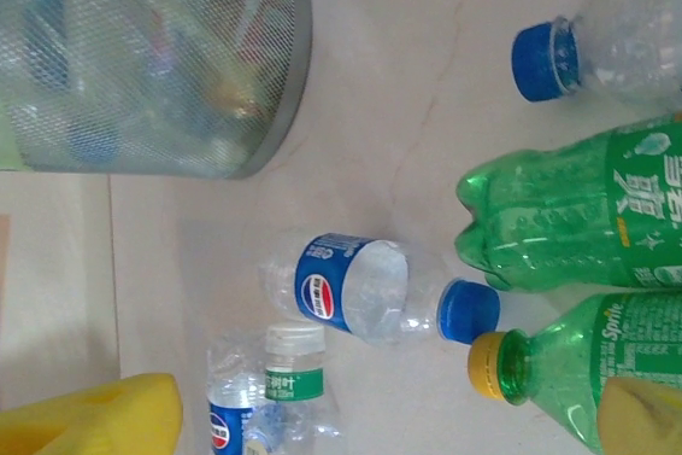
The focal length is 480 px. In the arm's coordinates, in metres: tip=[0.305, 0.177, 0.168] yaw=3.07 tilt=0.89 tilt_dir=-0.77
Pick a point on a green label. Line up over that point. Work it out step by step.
Green label: at (644, 331)
Spot straight below the gripper: (584, 337)
Offset right in the image ≈ 0.019 m
Offset up in the image ≈ 0.003 m
Image right, in the arm's axes = (cos(yaw), sin(yaw)) = (cos(3.07), sin(3.07)) = (-0.997, 0.072)
Image up, in the arm's axes = (-sin(yaw), cos(yaw)) = (-0.072, -0.997)
Move = offset right × image right + offset up × image up = 0.019 × (-0.997, 0.072) + 0.003 × (-0.072, -0.997) = (-0.019, -0.002) m
Goal = tip + move = (0.305, 0.177) + (-0.019, -0.002) = (0.286, 0.175) m
Length of the move = √((-0.019)² + (-0.002)²) = 0.019 m
Lined up before the move (within 0.02 m)? 0.019 < 0.02, so yes
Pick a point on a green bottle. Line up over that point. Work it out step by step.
Green bottle: at (652, 204)
Spot straight below the gripper: (584, 337)
Offset right in the image ≈ 0.025 m
Offset up in the image ≈ 0.044 m
Image right, in the arm's axes = (cos(yaw), sin(yaw)) = (cos(3.07), sin(3.07)) = (-0.997, 0.072)
Image up, in the arm's axes = (-sin(yaw), cos(yaw)) = (-0.072, -0.997)
Move = offset right × image right + offset up × image up = 0.025 × (-0.997, 0.072) + 0.044 × (-0.072, -0.997) = (-0.028, -0.042) m
Goal = tip + move = (0.305, 0.177) + (-0.028, -0.042) = (0.277, 0.135) m
Length of the move = √((-0.028)² + (-0.042)²) = 0.050 m
Lined up before the move (within 0.02 m)? 0.050 ≥ 0.02, so no
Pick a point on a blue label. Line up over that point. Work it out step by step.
Blue label: at (328, 256)
Spot straight below the gripper: (584, 337)
Offset right in the image ≈ -0.143 m
Offset up in the image ≈ 0.028 m
Image right, in the arm's axes = (cos(yaw), sin(yaw)) = (cos(3.07), sin(3.07)) = (-0.997, 0.072)
Image up, in the arm's axes = (-sin(yaw), cos(yaw)) = (-0.072, -0.997)
Move = offset right × image right + offset up × image up = -0.143 × (-0.997, 0.072) + 0.028 × (-0.072, -0.997) = (0.141, -0.038) m
Goal = tip + move = (0.305, 0.177) + (0.141, -0.038) = (0.446, 0.139) m
Length of the move = √(0.141² + (-0.038)²) = 0.146 m
Lined up before the move (within 0.02 m)? 0.146 ≥ 0.02, so no
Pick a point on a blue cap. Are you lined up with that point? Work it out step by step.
Blue cap: at (470, 307)
Spot straight below the gripper: (584, 337)
Offset right in the image ≈ -0.060 m
Offset up in the image ≈ 0.005 m
Image right, in the arm's axes = (cos(yaw), sin(yaw)) = (cos(3.07), sin(3.07)) = (-0.997, 0.072)
Image up, in the arm's axes = (-sin(yaw), cos(yaw)) = (-0.072, -0.997)
Move = offset right × image right + offset up × image up = -0.060 × (-0.997, 0.072) + 0.005 × (-0.072, -0.997) = (0.059, -0.009) m
Goal = tip + move = (0.305, 0.177) + (0.059, -0.009) = (0.364, 0.168) m
Length of the move = √(0.059² + (-0.009)²) = 0.060 m
Lined up (within 0.02 m)? 0.060 ≥ 0.02, so no
